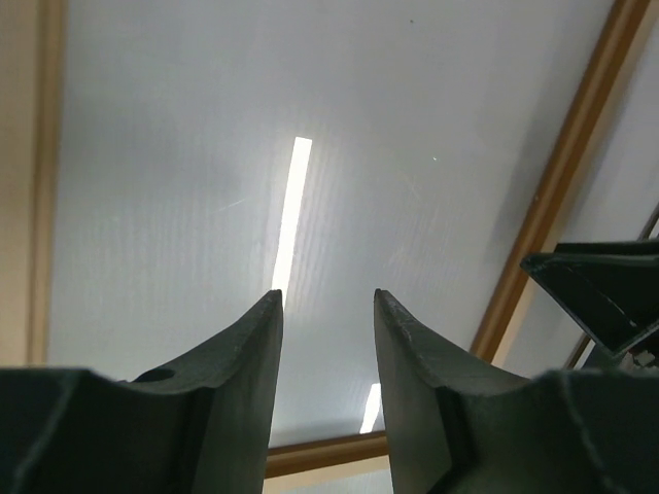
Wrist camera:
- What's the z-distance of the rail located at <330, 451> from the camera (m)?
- approximately 0.304 meters
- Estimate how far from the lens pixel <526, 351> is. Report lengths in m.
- approximately 0.374 meters
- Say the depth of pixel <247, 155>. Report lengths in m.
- approximately 0.197 meters
